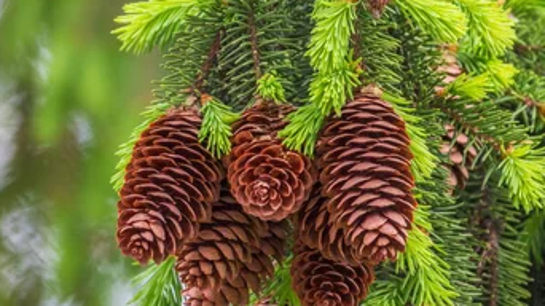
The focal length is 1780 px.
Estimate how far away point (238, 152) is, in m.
1.015
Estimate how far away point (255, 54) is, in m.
1.059
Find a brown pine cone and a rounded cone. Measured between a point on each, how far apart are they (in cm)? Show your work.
Brown pine cone: pixel (368, 177), depth ≈ 99.2 cm
Rounded cone: pixel (166, 188), depth ≈ 101.3 cm
Difference in the image plane ≈ 11.4 cm
Depth difference = 101.3 − 99.2 = 2.1 cm
Total distance = √(difference in the image plane² + depth difference²) = √(11.4² + 2.1²) = 11.6 cm
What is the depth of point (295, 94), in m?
1.065
